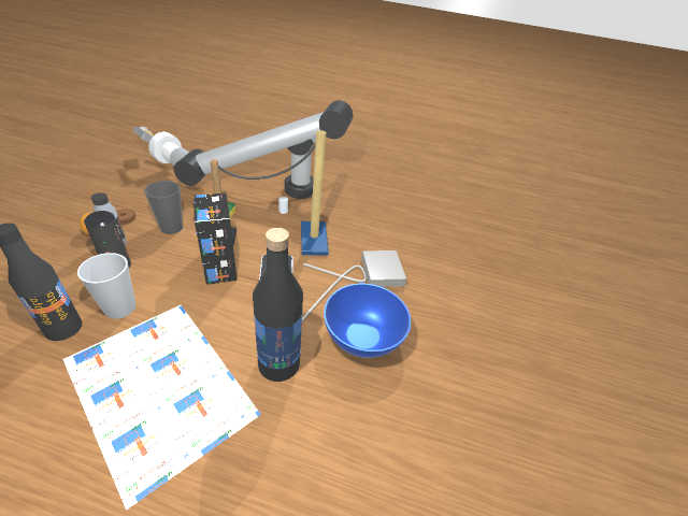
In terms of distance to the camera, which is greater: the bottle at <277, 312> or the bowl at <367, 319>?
That's the bowl.
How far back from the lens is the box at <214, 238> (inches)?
About 29.6 inches.
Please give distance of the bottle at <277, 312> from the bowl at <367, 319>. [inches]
~11.3 inches
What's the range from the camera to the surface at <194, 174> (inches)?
I'd say 39.9 inches.
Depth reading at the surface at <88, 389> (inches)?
I'd estimate 24.7 inches.
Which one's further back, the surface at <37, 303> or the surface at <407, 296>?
The surface at <407, 296>.
